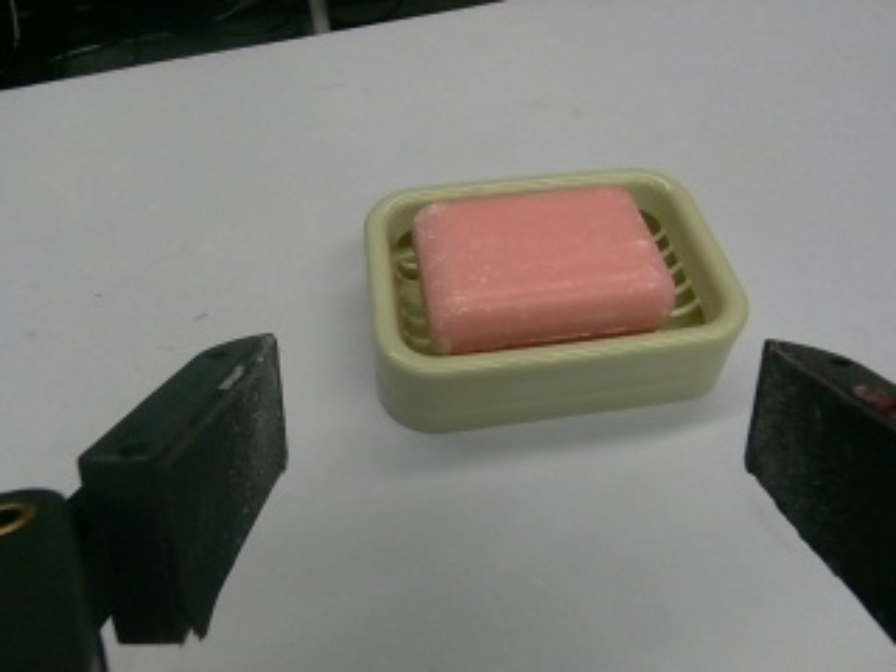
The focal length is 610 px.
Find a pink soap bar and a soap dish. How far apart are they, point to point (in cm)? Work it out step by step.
Pink soap bar: pixel (541, 261), depth ≈ 18.7 cm
Soap dish: pixel (446, 393), depth ≈ 18.5 cm
Gap across the image ≈ 5.0 cm
Depth gap = 18.7 − 18.5 = 0.2 cm
Distance = √(gap across the image² + depth gap²) = √(5.0² + 0.2²) = 5.0 cm
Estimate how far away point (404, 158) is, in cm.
28.6
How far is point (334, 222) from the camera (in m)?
0.259
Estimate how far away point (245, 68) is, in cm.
33.0
